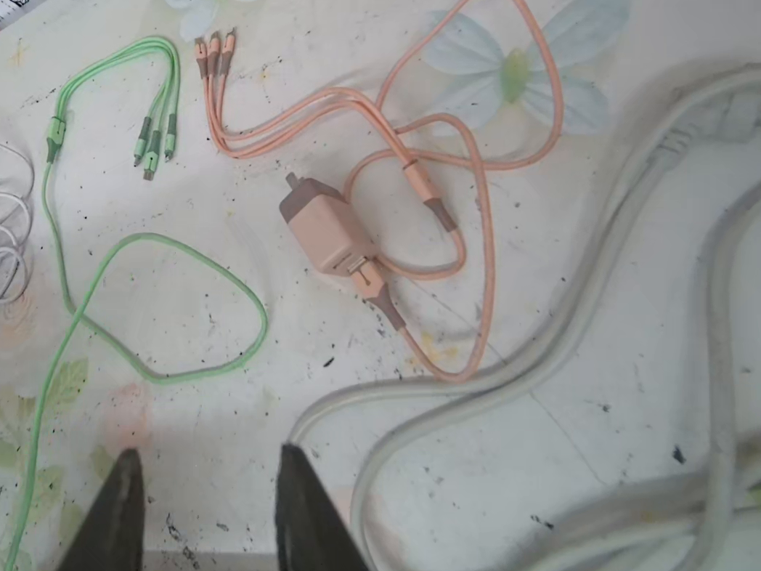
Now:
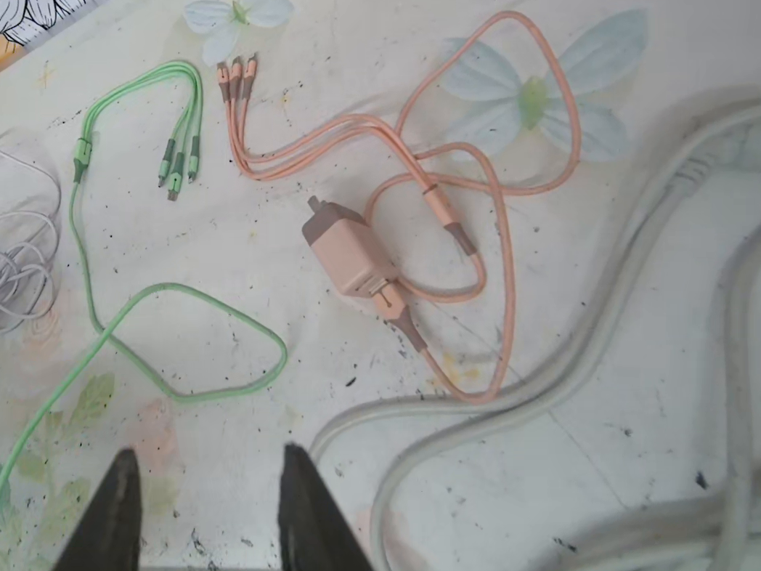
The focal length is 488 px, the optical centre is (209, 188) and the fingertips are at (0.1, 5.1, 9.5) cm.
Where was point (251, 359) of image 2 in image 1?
[228, 341]
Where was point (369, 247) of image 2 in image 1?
[347, 224]
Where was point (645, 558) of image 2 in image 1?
[629, 537]
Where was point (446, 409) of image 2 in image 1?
[427, 391]
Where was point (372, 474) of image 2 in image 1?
[351, 456]
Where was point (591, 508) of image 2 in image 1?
[569, 485]
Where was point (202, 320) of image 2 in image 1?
[179, 301]
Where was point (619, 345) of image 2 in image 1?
[600, 321]
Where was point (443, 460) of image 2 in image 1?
[423, 441]
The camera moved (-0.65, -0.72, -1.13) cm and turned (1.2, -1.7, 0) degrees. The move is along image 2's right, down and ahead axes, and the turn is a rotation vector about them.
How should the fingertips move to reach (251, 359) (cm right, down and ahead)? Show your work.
Match in image 1: (228, 341)
Lens distortion: small
Corrected for the turn = (228, 341) rotated by (-1.2, 1.7, 0) degrees = (243, 353)
Shift in x = 243 - 251 = -8 px, too small to triangulate
Depth by eye ≈ 32.5 cm
Right of the camera ≈ 2.8 cm
Down from the camera ≈ 10.6 cm
From the fingertips = (right, down, depth) - fingertips = (2.8, 10.6, 32.5) - (0.1, 5.1, 9.5) = (2.7, 5.5, 23.0) cm
Between the fingers? no
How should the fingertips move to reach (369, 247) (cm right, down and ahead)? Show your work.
Match in image 1: (347, 224)
Lens distortion: small, but non-square pixels can throw off triangulation
Depth by eye ≈ 27.4 cm
Right of the camera ≈ 9.0 cm
Down from the camera ≈ 3.1 cm
From the fingertips = (right, down, depth) - fingertips = (9.0, 3.1, 27.4) - (0.1, 5.1, 9.5) = (8.9, -2.0, 17.9) cm
Between the fingers? no
